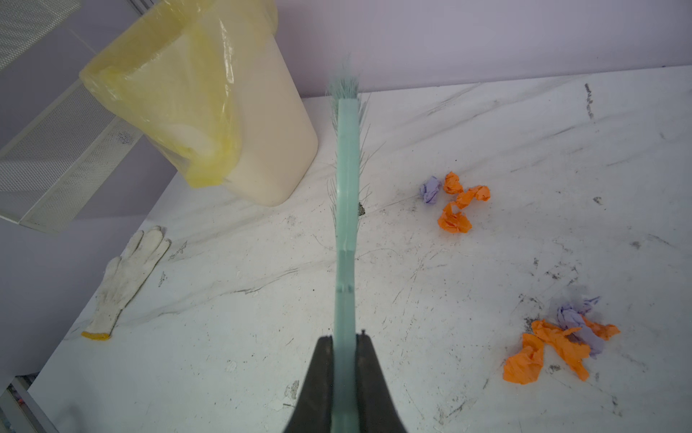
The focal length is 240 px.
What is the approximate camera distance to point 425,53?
18.32 inches

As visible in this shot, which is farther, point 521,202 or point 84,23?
point 84,23

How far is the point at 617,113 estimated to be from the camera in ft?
1.101

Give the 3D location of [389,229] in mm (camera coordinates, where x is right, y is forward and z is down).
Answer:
(71, 363, 28)

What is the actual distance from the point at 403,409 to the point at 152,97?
403 millimetres

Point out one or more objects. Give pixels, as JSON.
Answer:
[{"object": "green bristle brush", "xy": [346, 169]}]

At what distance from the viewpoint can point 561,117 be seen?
360 millimetres

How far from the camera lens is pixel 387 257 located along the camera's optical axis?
0.344 metres

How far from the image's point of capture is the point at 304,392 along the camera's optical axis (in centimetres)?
6.7

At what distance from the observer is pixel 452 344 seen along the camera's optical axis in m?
0.272

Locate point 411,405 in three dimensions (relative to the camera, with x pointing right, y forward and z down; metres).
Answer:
(0.074, 0.258, 0.195)

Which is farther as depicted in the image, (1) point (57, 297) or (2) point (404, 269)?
(1) point (57, 297)

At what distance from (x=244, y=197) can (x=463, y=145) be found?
1.270 ft

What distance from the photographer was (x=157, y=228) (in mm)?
544

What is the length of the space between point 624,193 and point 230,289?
0.550 m

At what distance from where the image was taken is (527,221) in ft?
1.008

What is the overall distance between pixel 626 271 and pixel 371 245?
276 mm

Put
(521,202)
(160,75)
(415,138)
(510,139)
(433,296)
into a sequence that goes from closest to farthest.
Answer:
(160,75), (433,296), (521,202), (510,139), (415,138)
